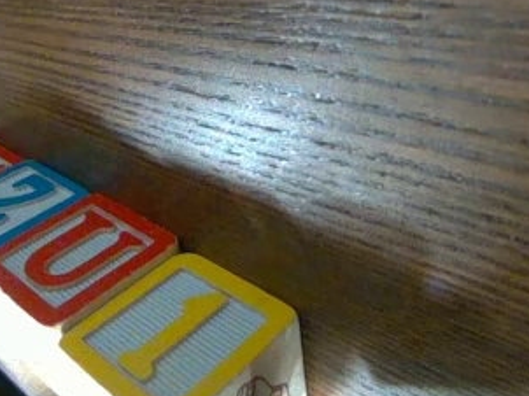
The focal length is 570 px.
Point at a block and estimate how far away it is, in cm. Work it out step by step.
Location: (81, 258)
Opposite edges: (14, 301), (138, 215)
Size in the image = √((138 - 14)² + (301 - 215)²) = 151 px
True size ≈ 2.9 cm
Distance = focal length · true size / size in the image = 570 · 2.9 / 151 = 10.9 cm
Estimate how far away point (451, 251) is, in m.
0.07
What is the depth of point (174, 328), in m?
0.09
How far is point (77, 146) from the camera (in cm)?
12.3
